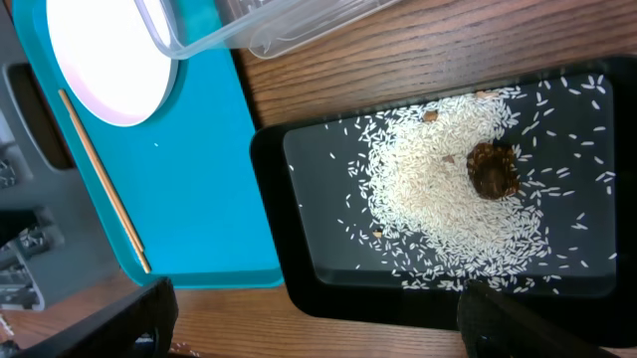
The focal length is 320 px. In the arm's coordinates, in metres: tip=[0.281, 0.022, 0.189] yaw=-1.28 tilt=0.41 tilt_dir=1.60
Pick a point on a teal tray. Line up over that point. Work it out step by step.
Teal tray: pixel (184, 183)
Going straight down, the gripper lands at: (408, 150)
Gap right in the picture ≈ -0.254 m
Gap up in the picture ≈ -0.066 m
Picture right, in the arm's axes = (cos(yaw), sin(yaw)) = (cos(-1.28), sin(-1.28)) = (0.287, -0.958)
Picture up, in the arm's axes = (-sin(yaw), cos(yaw)) = (0.958, 0.287)
Move = gap right * picture right + gap up * picture up = -0.254 * (0.287, -0.958) + (-0.066) * (0.958, 0.287) = (-0.136, 0.224) m
Target = tip + move = (0.281, 0.022) + (-0.136, 0.224) = (0.145, 0.246) m
Distance to move = sqrt((-0.136)^2 + 0.224^2) = 0.262 m
Lined up already (within 0.02 m)? 0.262 >= 0.02, so no
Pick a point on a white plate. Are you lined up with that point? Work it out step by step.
White plate: pixel (117, 71)
Going straight down, the gripper lands at: (408, 150)
Gap right in the picture ≈ -0.327 m
Gap up in the picture ≈ 0.061 m
Picture right, in the arm's axes = (cos(yaw), sin(yaw)) = (cos(-1.28), sin(-1.28)) = (0.287, -0.958)
Picture up, in the arm's axes = (-sin(yaw), cos(yaw)) = (0.958, 0.287)
Move = gap right * picture right + gap up * picture up = -0.327 * (0.287, -0.958) + 0.061 * (0.958, 0.287) = (-0.035, 0.331) m
Target = tip + move = (0.281, 0.022) + (-0.035, 0.331) = (0.246, 0.353) m
Distance to move = sqrt((-0.035)^2 + 0.331^2) = 0.333 m
Lined up (within 0.02 m)? 0.333 >= 0.02, so no
